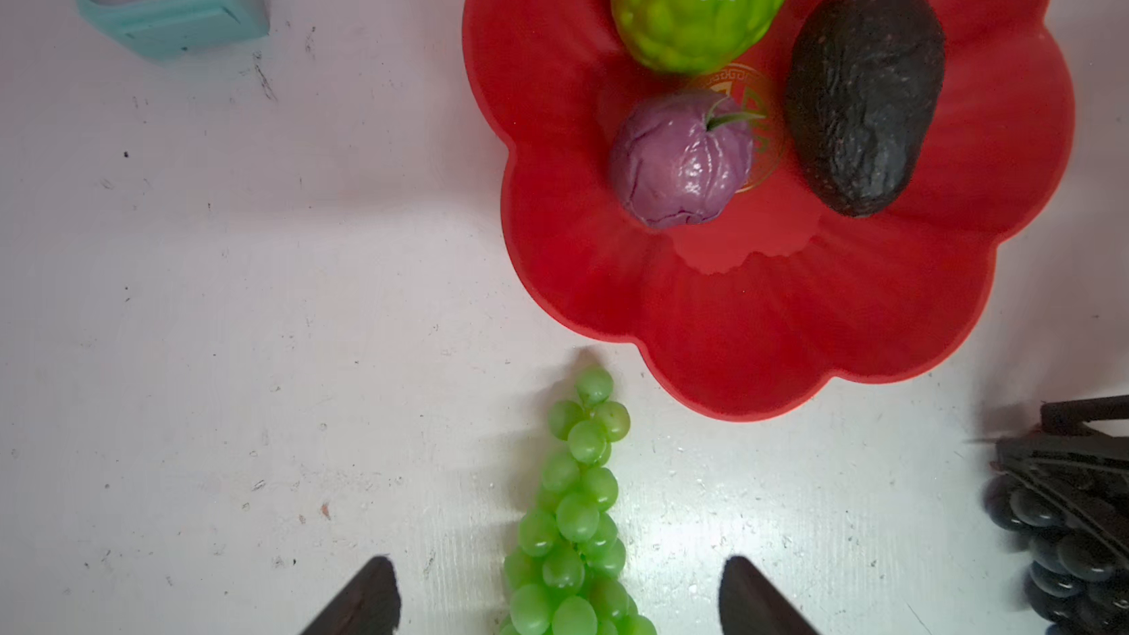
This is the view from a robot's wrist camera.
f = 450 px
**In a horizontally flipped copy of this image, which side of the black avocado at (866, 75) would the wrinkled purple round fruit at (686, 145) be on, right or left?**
right

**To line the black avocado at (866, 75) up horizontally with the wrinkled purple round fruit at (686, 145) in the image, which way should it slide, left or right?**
left

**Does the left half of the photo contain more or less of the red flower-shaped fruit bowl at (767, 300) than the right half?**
less

